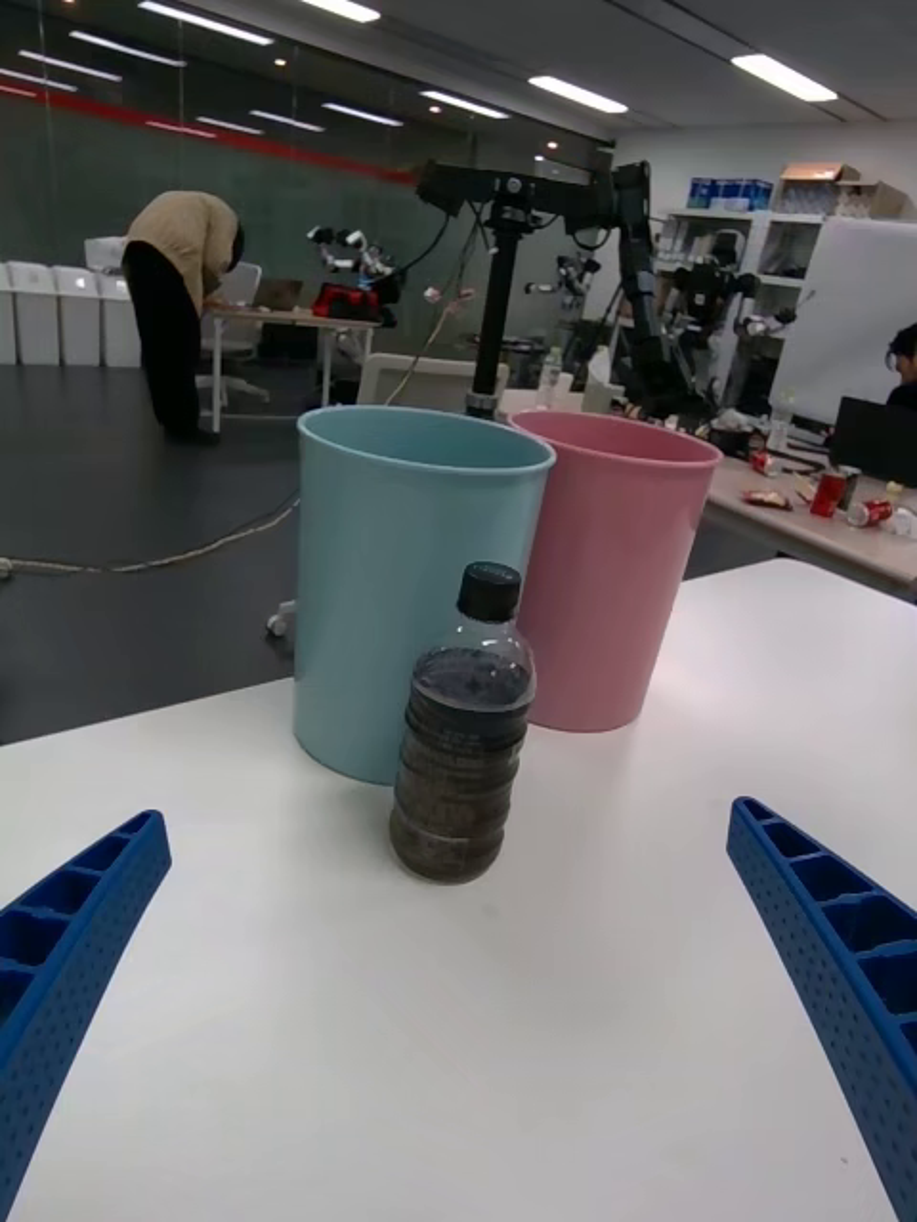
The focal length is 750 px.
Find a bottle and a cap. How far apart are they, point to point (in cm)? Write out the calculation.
Bottle: at (467, 715), depth ~ 38.4 cm
Cap: at (488, 592), depth ~ 37.6 cm
Offset across the image ~ 6.3 cm
Depth offset = 38.4 - 37.6 = 0.8 cm
Distance = sqrt(offset across the image**2 + depth offset**2) = sqrt(6.3**2 + 0.8**2) = 6.4 cm
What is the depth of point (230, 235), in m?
4.185
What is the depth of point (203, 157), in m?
5.921
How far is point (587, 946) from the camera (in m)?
0.399
